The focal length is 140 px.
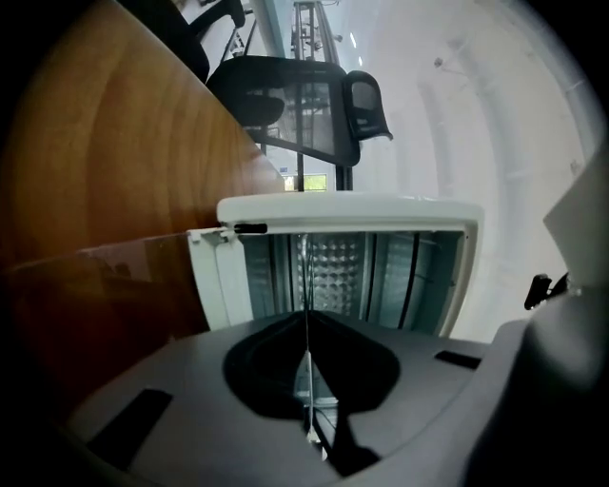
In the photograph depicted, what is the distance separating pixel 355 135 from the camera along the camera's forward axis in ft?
1.326

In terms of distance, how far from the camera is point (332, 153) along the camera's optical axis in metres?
0.419

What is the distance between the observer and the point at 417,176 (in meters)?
3.165

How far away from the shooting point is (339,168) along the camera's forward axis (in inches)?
23.48

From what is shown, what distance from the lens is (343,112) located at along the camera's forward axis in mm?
393

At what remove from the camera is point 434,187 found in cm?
266.8

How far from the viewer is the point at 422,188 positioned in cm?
307.3

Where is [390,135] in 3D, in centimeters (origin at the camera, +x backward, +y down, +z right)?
(-39.0, -37.9, 29.9)

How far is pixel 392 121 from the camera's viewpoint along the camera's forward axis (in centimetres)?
350.4

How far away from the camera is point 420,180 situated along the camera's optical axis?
10.153ft

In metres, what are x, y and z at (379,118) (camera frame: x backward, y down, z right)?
(-0.390, -0.455, 0.268)
